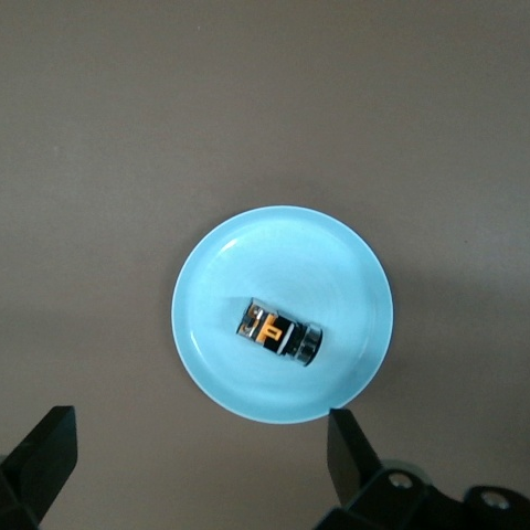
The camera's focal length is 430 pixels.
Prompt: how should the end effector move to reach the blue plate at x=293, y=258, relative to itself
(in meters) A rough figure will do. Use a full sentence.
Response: To land the fingertips on the blue plate at x=293, y=258, translate the gripper 0.07 m to the right, 0.05 m up and 0.21 m forward.

